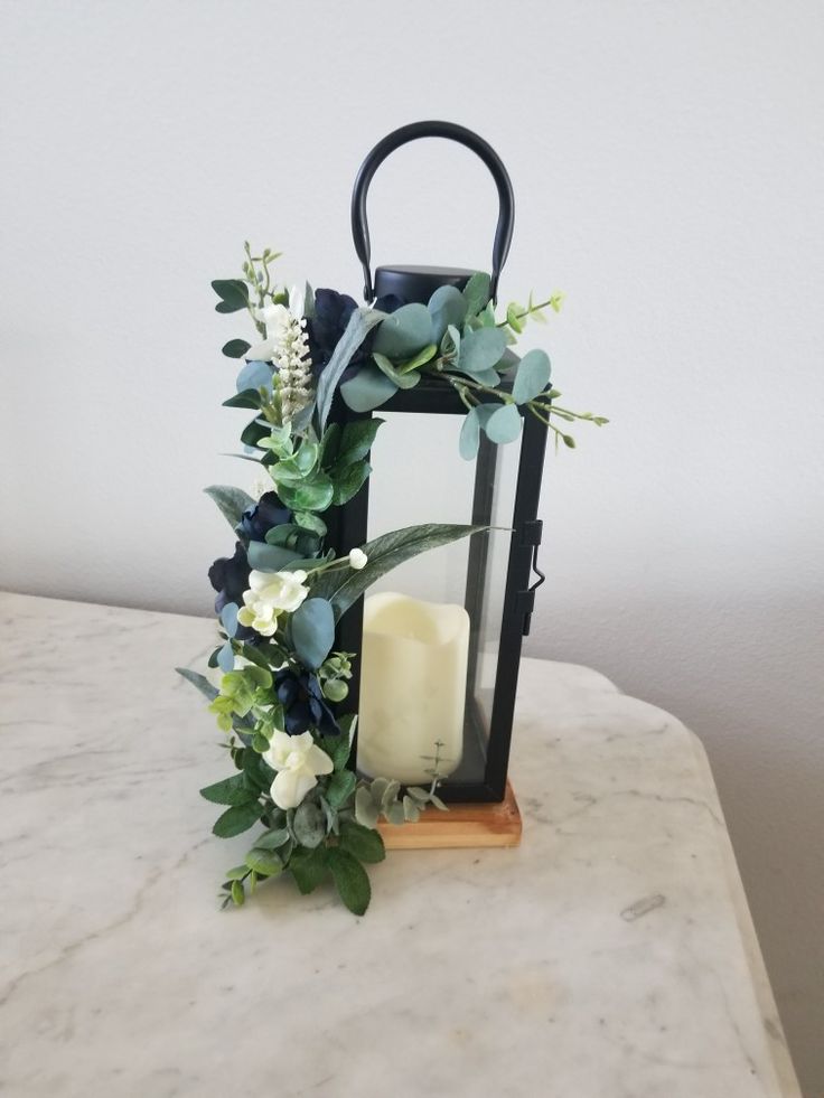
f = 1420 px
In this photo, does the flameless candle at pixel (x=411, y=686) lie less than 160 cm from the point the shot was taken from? Yes.
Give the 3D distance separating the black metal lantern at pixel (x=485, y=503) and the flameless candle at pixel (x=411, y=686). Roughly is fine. 11 cm.
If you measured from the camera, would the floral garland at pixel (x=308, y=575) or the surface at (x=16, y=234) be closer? The floral garland at pixel (x=308, y=575).
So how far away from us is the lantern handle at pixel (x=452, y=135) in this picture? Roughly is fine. 75 cm.
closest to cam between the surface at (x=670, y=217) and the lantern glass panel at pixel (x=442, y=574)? The lantern glass panel at pixel (x=442, y=574).
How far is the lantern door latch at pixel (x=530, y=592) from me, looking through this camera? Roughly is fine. 76 cm.
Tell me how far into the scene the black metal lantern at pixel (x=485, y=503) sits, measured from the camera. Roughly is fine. 77 cm.
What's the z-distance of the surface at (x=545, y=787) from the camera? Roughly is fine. 87 cm.
